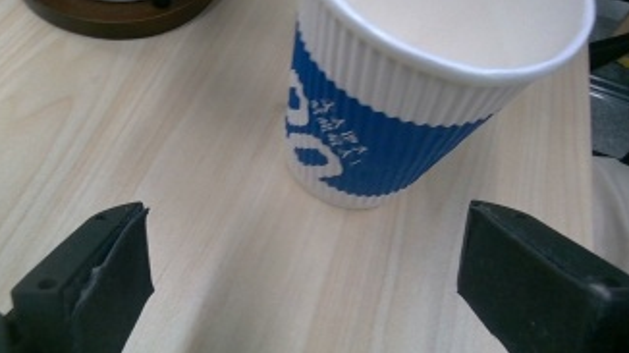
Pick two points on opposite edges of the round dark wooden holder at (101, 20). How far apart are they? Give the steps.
Real span ≈ 8.5 cm
Opposite edges: (26, 2), (209, 2)
Span in the image = 209 − 26 = 183 px
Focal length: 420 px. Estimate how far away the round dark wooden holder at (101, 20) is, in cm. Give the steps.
Distance = focal length × real span / span in the image = 420 × 8.5 / 183 = 19.5 cm
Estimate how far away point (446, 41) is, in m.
0.144
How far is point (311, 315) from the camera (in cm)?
15.0
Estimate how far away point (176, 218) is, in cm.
16.0
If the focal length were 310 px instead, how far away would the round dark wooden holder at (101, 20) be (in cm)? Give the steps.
Distance = focal length × real span / span in the image = 310 × 8.5 / 183 = 14.4 cm
